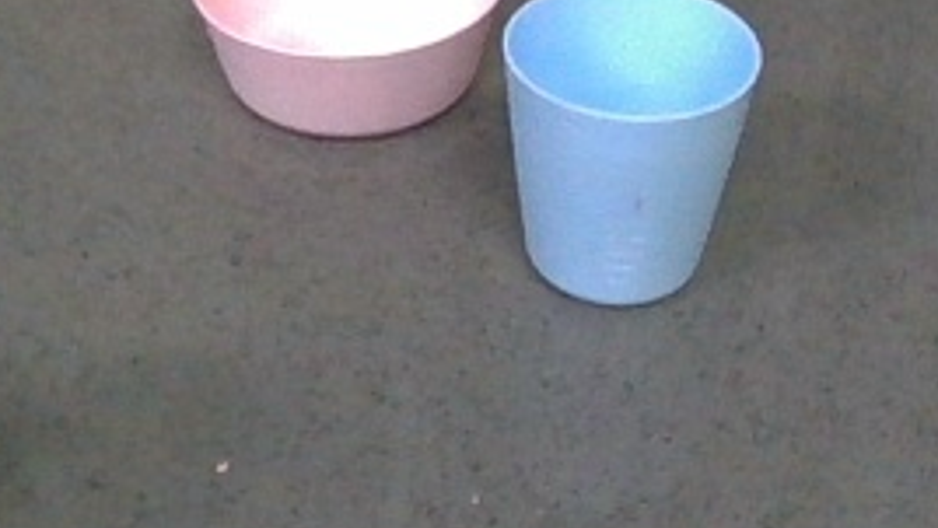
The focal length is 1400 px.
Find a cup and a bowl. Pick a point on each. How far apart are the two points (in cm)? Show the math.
Cup: pixel (628, 71), depth ~ 46.0 cm
Bowl: pixel (348, 8), depth ~ 59.1 cm
Gap in the image plane ~ 10.1 cm
Depth gap = 59.1 - 46.0 = 13.1 cm
Straight-line distance = sqrt(gap in the image plane**2 + depth gap**2) = sqrt(10.1**2 + 13.1**2) = 16.5 cm
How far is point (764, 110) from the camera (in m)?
0.540
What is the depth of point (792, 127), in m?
0.528
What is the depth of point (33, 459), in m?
0.395
